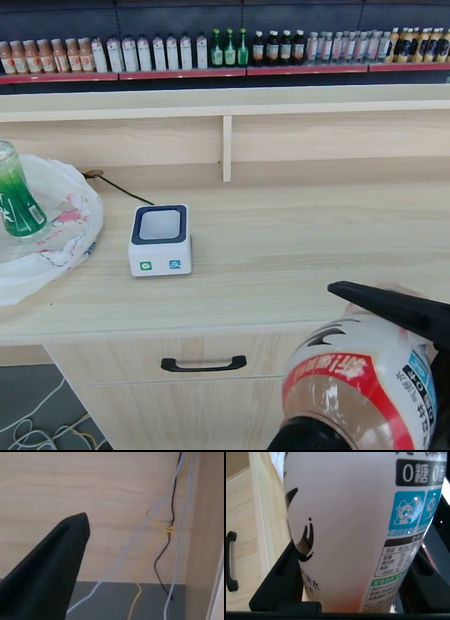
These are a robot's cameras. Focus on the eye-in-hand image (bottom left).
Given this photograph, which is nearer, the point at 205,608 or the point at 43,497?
the point at 205,608

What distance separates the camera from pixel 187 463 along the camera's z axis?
850 mm

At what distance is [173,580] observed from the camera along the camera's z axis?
1230 millimetres

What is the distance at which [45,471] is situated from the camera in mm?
970

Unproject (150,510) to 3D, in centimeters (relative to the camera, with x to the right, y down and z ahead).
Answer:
(11.6, -7.7, 99.6)

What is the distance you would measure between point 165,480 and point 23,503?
0.45 m

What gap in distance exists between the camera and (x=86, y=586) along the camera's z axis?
4.245ft

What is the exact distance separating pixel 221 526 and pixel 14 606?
0.41m

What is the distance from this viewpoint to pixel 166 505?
97.0cm

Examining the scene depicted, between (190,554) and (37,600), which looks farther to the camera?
(190,554)

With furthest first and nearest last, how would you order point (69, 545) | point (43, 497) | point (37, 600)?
1. point (43, 497)
2. point (69, 545)
3. point (37, 600)

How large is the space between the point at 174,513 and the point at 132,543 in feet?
0.67

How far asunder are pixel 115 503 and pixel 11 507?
1.056 ft

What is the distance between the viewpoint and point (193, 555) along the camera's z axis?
91.6 cm

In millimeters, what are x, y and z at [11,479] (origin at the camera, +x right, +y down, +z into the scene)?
(-276, -160, 1015)

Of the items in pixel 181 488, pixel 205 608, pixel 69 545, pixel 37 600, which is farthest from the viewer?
pixel 181 488

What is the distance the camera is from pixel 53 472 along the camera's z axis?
38.07 inches

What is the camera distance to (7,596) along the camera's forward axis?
0.10 metres

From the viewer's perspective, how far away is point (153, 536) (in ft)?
3.54

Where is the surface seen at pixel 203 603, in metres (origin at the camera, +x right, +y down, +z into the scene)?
(0.174, 0.133, 0.613)

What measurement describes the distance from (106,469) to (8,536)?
1.524ft

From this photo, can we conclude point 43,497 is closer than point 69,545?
No

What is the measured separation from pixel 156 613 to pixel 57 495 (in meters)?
0.53
